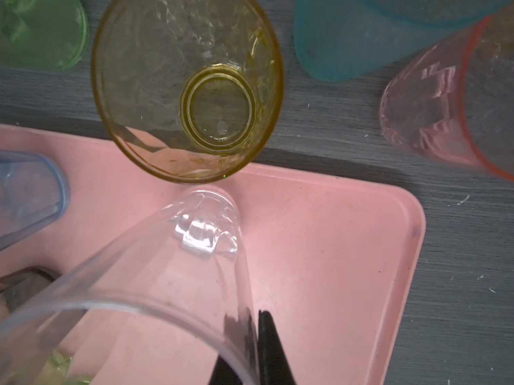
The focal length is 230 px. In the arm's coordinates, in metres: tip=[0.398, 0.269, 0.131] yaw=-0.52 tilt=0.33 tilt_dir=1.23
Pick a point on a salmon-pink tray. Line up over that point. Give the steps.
Salmon-pink tray: pixel (333, 233)
Where the gripper would land: (262, 232)
Error right in the picture ≈ 0.062 m
Error up in the picture ≈ -0.002 m
Picture right, in the arm's axes = (cos(yaw), sin(yaw)) = (cos(-0.52), sin(-0.52)) = (0.868, -0.497)
Picture up, in the arm's axes = (-sin(yaw), cos(yaw)) = (0.497, 0.868)
Move = error right × picture right + error up × picture up = 0.062 × (0.868, -0.497) + (-0.002) × (0.497, 0.868) = (0.053, -0.033) m
Target = tip + move = (0.398, 0.269) + (0.053, -0.033) = (0.451, 0.236) m
Length of the move = √(0.053² + (-0.033)²) = 0.062 m
Lined up already (within 0.02 m)? 0.062 ≥ 0.02, so no
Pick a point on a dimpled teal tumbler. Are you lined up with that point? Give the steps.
Dimpled teal tumbler: pixel (395, 22)
Where the gripper would land: (262, 232)
Error right in the picture ≈ 0.047 m
Error up in the picture ≈ 0.104 m
Picture right, in the arm's axes = (cos(yaw), sin(yaw)) = (cos(-0.52), sin(-0.52)) = (0.868, -0.497)
Picture up, in the arm's axes = (-sin(yaw), cos(yaw)) = (0.497, 0.868)
Move = error right × picture right + error up × picture up = 0.047 × (0.868, -0.497) + 0.104 × (0.497, 0.868) = (0.092, 0.067) m
Target = tip + move = (0.398, 0.269) + (0.092, 0.067) = (0.490, 0.336) m
Length of the move = √(0.092² + 0.067²) = 0.114 m
Lined up (within 0.02 m)? 0.114 ≥ 0.02, so no
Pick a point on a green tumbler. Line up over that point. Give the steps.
Green tumbler: pixel (10, 23)
Where the gripper would land: (262, 232)
Error right in the picture ≈ -0.131 m
Error up in the picture ≈ 0.128 m
Picture right, in the arm's axes = (cos(yaw), sin(yaw)) = (cos(-0.52), sin(-0.52)) = (0.868, -0.497)
Picture up, in the arm's axes = (-sin(yaw), cos(yaw)) = (0.497, 0.868)
Move = error right × picture right + error up × picture up = -0.131 × (0.868, -0.497) + 0.128 × (0.497, 0.868) = (-0.050, 0.176) m
Target = tip + move = (0.398, 0.269) + (-0.050, 0.176) = (0.348, 0.445) m
Length of the move = √((-0.050)² + 0.176²) = 0.183 m
Lined up already (within 0.02 m)? 0.183 ≥ 0.02, so no
